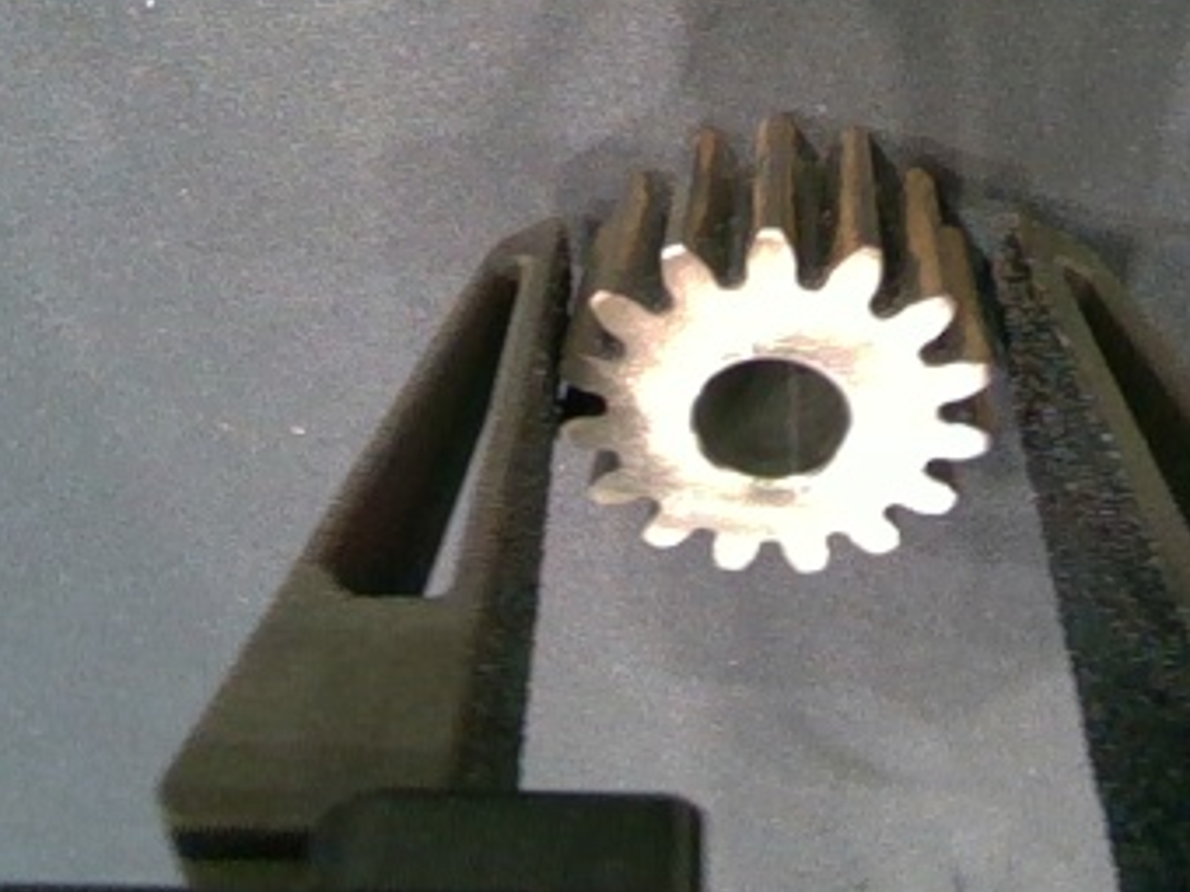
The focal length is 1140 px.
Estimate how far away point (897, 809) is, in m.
0.181
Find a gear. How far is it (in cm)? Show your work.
Location: (775, 425)
Opposite edges: (778, 120), (778, 543)
Span in the image = 543 - 120 = 423 px
Physical span ≈ 4.5 cm
Depth = focal length · physical span / span in the image = 1140 · 4.5 / 423 = 12.1 cm
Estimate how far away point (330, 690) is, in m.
0.070
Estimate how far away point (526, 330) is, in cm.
10.7
